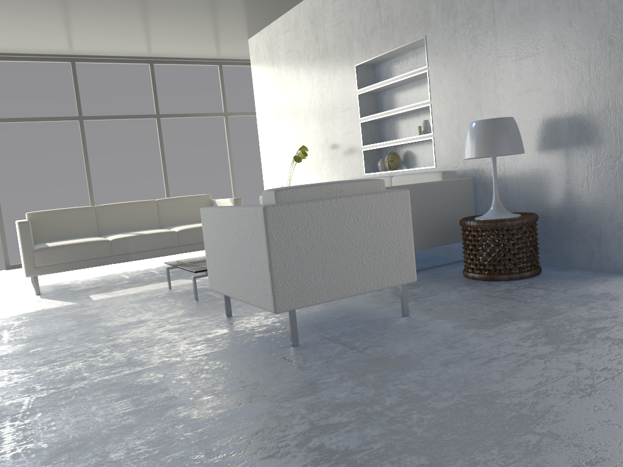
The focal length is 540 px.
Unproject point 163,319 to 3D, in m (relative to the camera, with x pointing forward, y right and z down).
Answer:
(2.97, -0.81, 0.47)

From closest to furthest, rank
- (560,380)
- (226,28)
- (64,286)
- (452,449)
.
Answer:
(452,449) < (560,380) < (64,286) < (226,28)

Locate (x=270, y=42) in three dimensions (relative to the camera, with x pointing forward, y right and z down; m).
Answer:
(6.19, -0.47, -2.19)

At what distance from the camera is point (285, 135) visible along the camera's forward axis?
617 cm

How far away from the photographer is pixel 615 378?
5.26 ft

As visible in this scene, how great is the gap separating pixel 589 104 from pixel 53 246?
154 inches

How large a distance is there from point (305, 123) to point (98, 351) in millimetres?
3818

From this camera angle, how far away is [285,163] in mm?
6260

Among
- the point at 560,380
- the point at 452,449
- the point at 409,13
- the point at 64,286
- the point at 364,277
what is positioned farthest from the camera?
the point at 64,286

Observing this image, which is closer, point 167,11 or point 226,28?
point 167,11

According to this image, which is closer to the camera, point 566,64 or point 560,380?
point 560,380

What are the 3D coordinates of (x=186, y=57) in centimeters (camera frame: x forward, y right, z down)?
(725, -168, -237)

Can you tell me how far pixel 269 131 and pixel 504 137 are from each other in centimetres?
388

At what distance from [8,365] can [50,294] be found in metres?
1.99

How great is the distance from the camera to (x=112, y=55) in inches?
267

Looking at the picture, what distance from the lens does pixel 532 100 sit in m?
3.32

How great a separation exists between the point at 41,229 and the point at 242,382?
366 centimetres

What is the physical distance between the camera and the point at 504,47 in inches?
136

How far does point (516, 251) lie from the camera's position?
3.06m

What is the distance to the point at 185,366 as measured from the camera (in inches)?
83.4

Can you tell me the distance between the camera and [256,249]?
2243 mm

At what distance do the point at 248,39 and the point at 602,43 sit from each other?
465 cm

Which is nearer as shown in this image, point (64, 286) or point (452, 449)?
point (452, 449)
